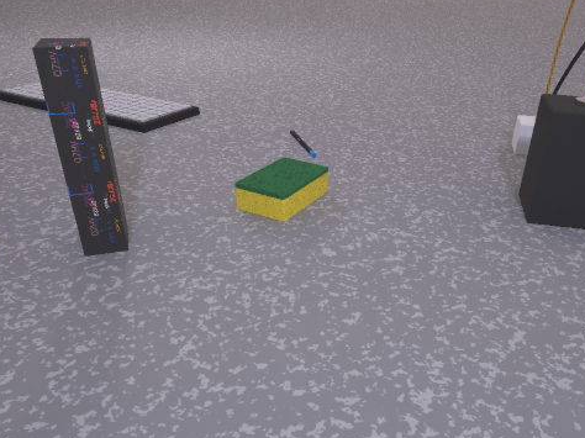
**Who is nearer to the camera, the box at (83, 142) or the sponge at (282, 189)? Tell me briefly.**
I'd say the box.

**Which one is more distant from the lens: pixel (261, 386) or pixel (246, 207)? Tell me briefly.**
Pixel (246, 207) is the farther one.

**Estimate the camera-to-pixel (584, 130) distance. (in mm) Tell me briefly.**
503 millimeters.

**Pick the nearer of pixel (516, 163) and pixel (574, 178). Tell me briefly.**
Pixel (574, 178), it seems.

